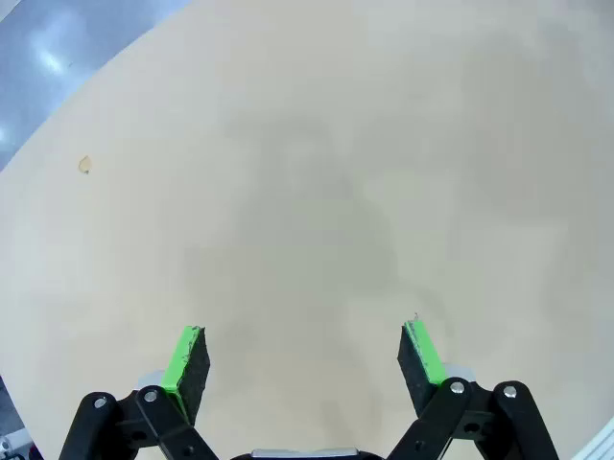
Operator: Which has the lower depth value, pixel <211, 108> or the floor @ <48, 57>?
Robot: That would be pixel <211, 108>.
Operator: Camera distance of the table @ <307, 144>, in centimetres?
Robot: 26.7 centimetres.
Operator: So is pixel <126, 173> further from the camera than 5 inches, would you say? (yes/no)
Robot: yes
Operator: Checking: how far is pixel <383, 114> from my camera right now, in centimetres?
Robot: Roughly 26.4 centimetres.
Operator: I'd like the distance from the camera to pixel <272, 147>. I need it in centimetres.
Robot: Roughly 26.9 centimetres.
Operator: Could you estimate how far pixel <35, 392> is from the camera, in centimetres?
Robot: The depth is 26.6 centimetres.
